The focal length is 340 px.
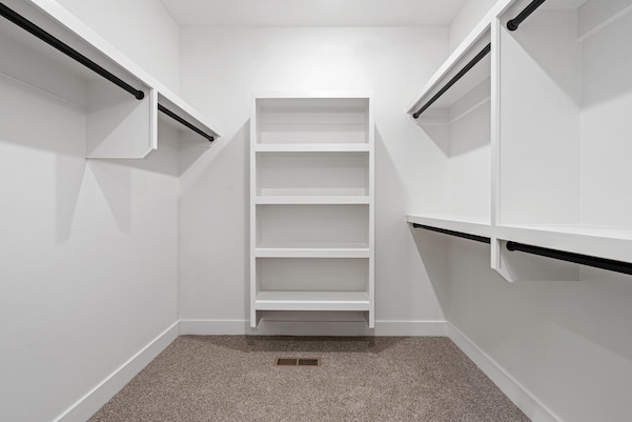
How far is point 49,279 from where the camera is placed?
52.8 inches

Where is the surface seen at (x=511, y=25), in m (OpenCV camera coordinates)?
(0.71, -0.67, 1.23)

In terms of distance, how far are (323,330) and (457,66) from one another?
76.7 inches

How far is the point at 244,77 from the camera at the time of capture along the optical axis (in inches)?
101

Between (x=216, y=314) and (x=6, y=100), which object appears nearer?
(x=6, y=100)

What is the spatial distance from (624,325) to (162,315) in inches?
95.1

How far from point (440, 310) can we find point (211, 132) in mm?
2157

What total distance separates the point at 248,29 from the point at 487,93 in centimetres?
177

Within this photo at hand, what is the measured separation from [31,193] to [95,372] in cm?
90

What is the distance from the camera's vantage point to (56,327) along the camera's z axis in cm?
137

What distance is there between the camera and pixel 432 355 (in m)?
2.21

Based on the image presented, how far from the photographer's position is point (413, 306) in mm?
2565

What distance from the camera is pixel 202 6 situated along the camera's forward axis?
233cm

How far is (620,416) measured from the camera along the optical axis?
1.13m

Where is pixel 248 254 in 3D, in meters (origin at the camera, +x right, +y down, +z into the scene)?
(-0.52, 0.33, 2.57)

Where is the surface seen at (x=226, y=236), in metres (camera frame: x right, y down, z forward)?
(-0.69, 0.19, 2.58)

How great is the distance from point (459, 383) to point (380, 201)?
1282 mm

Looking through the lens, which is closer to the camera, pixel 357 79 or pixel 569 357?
pixel 569 357

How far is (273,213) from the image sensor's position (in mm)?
2557

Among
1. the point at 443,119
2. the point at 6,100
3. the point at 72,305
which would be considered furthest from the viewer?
the point at 443,119

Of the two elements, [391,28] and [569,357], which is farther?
[391,28]

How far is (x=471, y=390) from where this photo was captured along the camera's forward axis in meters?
1.77

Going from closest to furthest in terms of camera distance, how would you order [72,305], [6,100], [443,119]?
[6,100], [72,305], [443,119]
